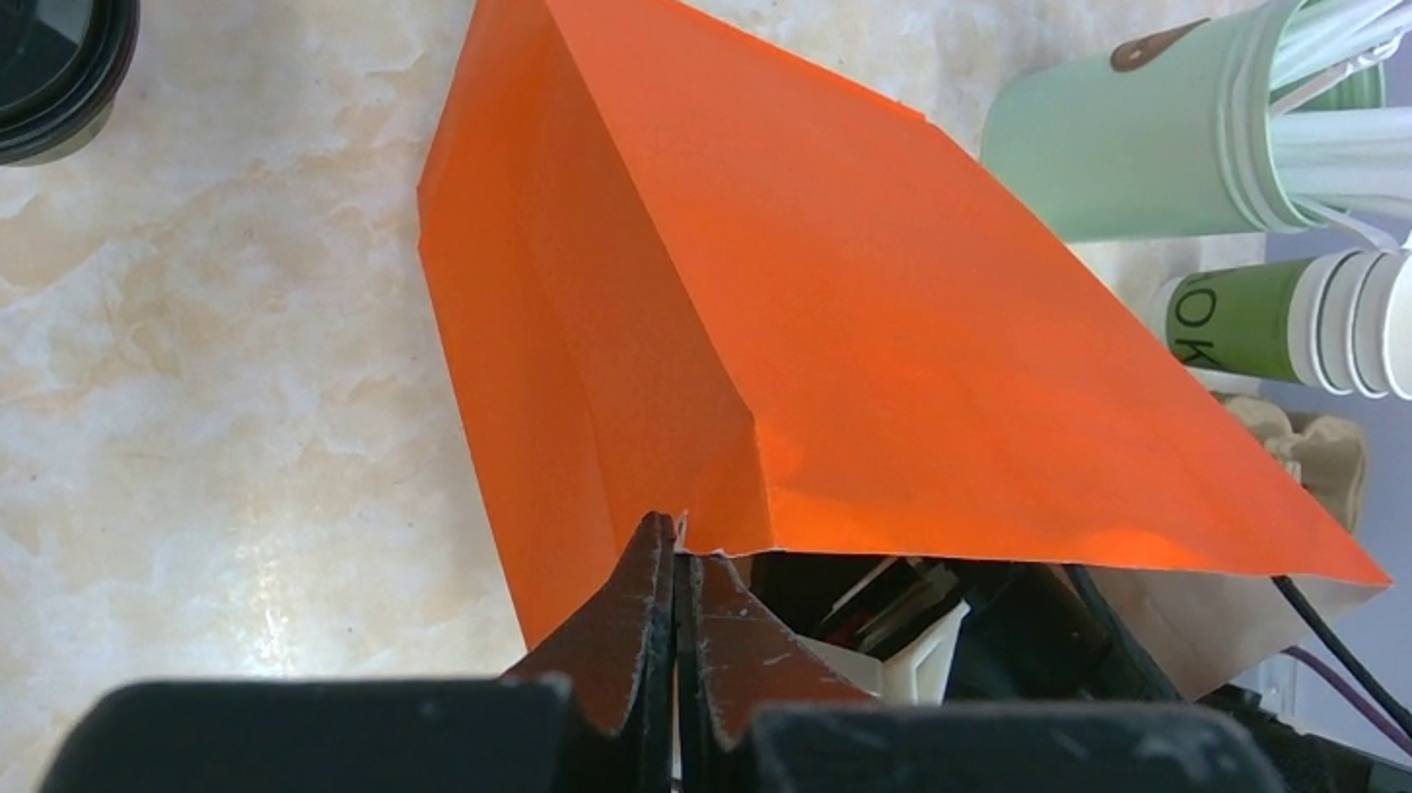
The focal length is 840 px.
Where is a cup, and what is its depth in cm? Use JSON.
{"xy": [1125, 131], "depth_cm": 42.4}
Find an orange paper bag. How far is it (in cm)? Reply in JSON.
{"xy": [786, 344], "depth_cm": 16.4}
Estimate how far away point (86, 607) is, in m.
0.310
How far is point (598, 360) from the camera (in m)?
0.189
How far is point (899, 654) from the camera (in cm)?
21.6
